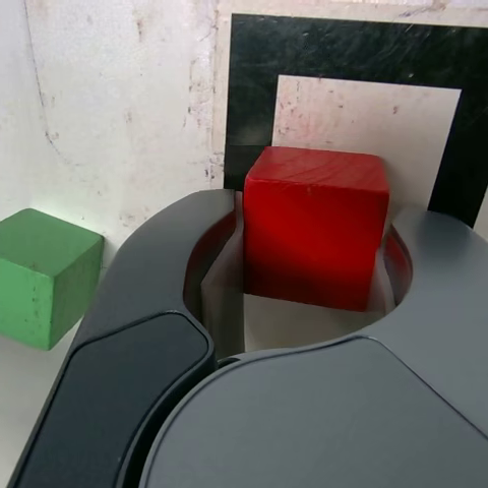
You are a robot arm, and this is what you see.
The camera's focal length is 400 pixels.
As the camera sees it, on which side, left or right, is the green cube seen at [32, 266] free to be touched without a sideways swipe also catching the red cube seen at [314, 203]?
left
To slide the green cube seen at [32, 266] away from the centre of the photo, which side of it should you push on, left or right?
right
